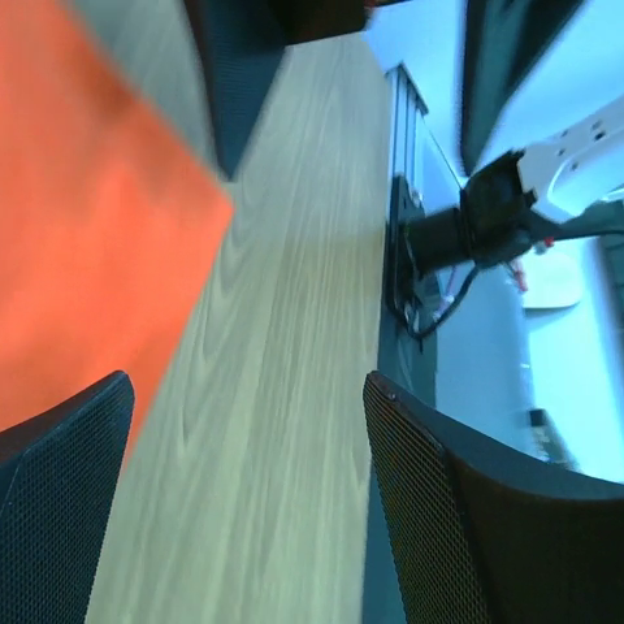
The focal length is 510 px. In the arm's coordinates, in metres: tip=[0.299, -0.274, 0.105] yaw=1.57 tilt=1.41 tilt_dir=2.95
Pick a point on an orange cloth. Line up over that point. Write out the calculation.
Orange cloth: at (35, 228)
Going straight down, the gripper lands at: (71, 424)
Offset right in the picture ≈ -0.032 m
Offset up in the picture ≈ 0.077 m
Picture right, in the arm's axes = (cos(yaw), sin(yaw)) = (cos(1.57), sin(1.57)) = (0.001, 1.000)
Picture up, in the arm's axes = (-sin(yaw), cos(yaw)) = (-1.000, 0.001)
Move = offset right × picture right + offset up × picture up = -0.032 × (0.001, 1.000) + 0.077 × (-1.000, 0.001) = (-0.077, -0.032) m
Goal = tip + move = (0.299, -0.274) + (-0.077, -0.032) = (0.222, -0.306) m
Length of the move = √((-0.077)² + (-0.032)²) = 0.083 m
Lined up before the move (within 0.02 m)? 0.083 ≥ 0.02, so no
